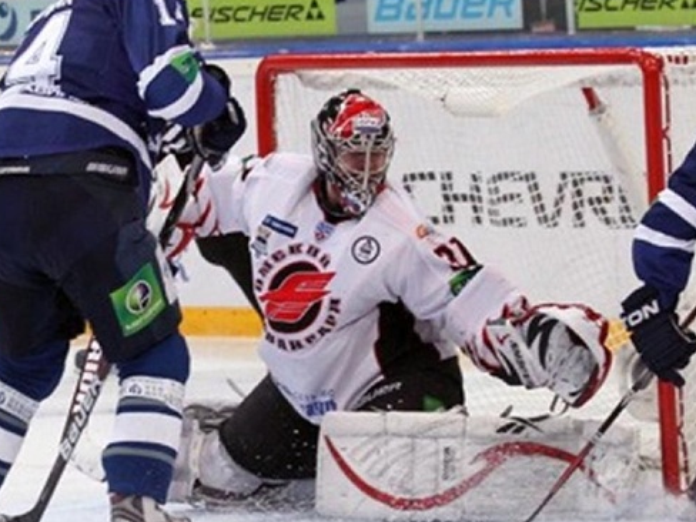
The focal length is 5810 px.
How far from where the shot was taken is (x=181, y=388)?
9356 millimetres

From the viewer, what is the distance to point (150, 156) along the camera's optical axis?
9.56m

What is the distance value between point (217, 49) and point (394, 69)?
5.74 meters

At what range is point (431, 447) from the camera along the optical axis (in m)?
9.95

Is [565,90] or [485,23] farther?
[485,23]

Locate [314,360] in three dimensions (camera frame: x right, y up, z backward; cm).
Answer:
(-6, -17, -1024)

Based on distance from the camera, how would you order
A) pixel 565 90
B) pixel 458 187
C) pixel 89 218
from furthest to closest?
pixel 458 187 → pixel 565 90 → pixel 89 218

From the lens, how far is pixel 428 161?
1468 cm

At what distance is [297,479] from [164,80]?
1.64 meters

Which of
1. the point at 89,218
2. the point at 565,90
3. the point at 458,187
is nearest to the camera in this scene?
the point at 89,218

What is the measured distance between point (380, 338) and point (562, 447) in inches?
18.1

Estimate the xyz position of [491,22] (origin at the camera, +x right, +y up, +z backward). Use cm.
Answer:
(40, 67, -1637)

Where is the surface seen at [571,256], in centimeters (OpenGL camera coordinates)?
(45, 1, -1176)

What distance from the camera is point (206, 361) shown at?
614 inches

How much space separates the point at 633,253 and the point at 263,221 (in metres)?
0.86

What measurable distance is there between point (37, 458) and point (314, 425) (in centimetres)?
196

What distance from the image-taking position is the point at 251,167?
10447 mm

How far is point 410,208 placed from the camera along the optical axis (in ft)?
33.4

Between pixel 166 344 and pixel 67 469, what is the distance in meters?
2.61

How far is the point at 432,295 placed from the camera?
33.1 feet

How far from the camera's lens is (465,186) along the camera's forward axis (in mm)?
14263

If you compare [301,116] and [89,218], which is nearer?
[89,218]
